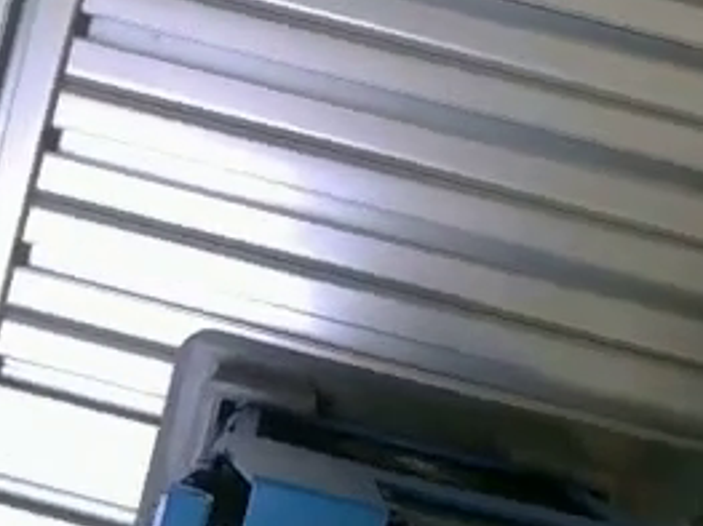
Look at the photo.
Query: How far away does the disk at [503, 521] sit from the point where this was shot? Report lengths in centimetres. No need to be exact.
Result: About 23 centimetres
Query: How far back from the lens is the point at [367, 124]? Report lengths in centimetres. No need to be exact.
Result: About 35 centimetres
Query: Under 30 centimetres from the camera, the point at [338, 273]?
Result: No
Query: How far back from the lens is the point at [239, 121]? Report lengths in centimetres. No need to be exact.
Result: About 35 centimetres
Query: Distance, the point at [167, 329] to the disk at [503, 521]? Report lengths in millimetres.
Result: About 161 millimetres
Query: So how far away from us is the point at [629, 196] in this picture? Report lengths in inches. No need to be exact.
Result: About 14 inches
